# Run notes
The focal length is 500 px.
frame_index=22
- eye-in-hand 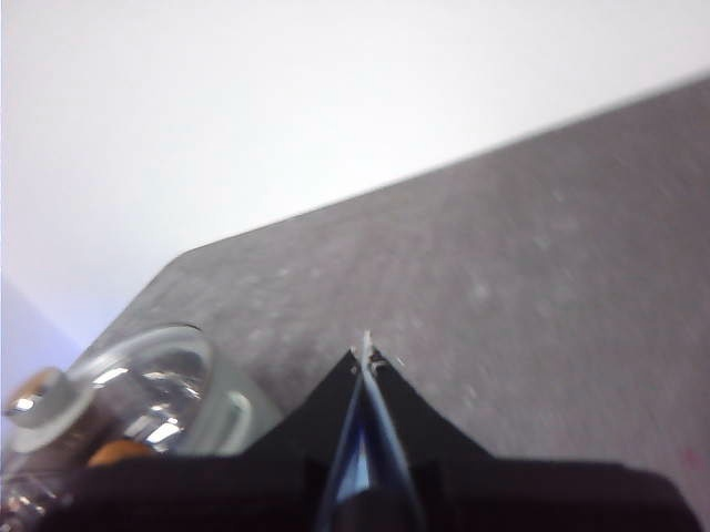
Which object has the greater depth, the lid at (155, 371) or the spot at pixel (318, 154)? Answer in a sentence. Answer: The spot at pixel (318, 154) lies farther out.
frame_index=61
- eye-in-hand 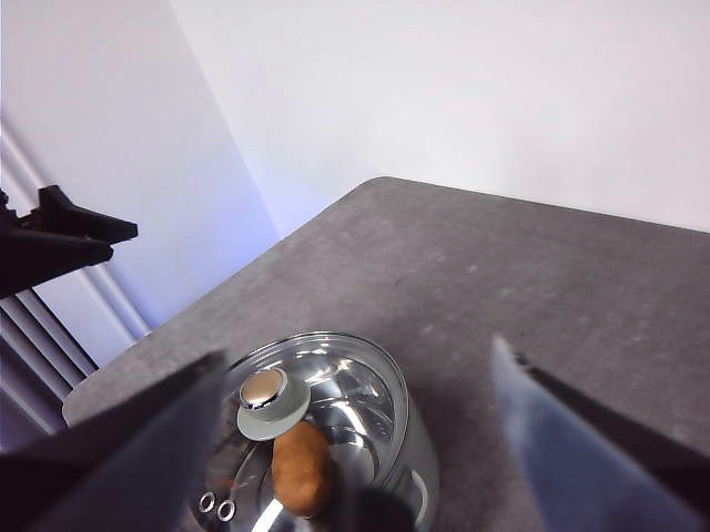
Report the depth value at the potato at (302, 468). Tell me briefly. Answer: Depth: 46.2cm.
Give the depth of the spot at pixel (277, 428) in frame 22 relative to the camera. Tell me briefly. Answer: 8.8cm, roughly.
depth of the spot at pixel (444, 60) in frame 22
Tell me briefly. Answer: Looks like 71.5cm.
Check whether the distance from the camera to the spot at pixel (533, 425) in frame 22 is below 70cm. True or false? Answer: True
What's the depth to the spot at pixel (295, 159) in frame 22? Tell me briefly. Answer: Maybe 88.7cm.
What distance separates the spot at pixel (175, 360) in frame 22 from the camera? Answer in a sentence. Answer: The camera is 46.2cm from the spot at pixel (175, 360) in frame 22.
